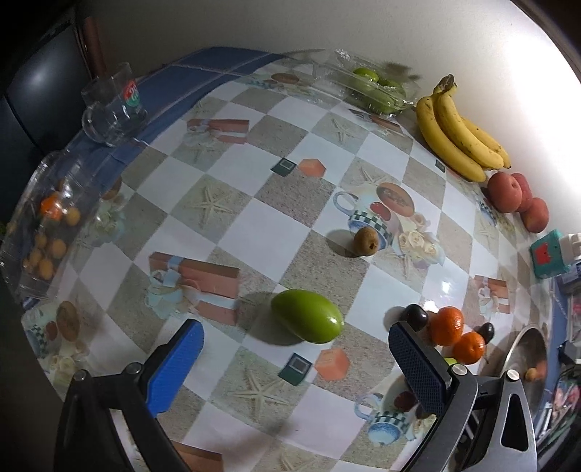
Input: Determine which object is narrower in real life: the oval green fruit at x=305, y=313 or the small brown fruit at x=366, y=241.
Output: small brown fruit
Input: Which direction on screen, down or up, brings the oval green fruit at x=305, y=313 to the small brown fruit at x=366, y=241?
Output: up
